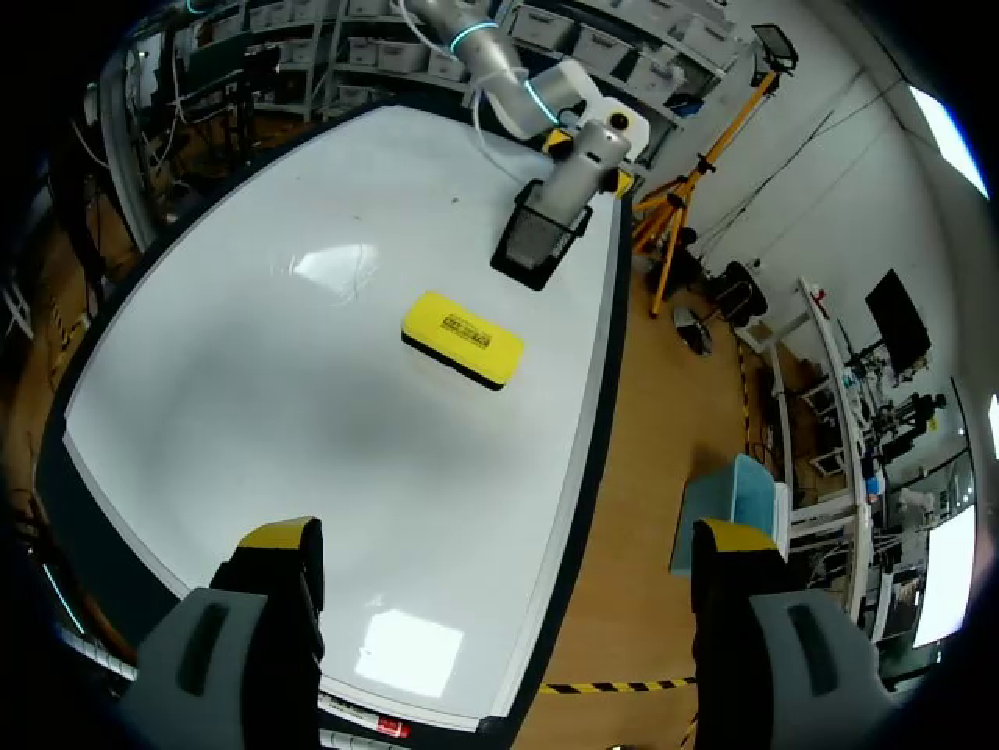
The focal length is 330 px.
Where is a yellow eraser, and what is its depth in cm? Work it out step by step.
Position in the image: (442, 328)
Opposite edges: (410, 311), (515, 369)
Size in pixels = sqrt((515 - 410)^2 + (369 - 311)^2) = 120 px
True size ≈ 11.2 cm
Distance = focal length * true size / size in pixels = 330 * 11.2 / 120 = 30.8 cm
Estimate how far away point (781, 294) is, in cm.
211.8
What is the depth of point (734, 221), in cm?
184.1
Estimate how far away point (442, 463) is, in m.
0.262
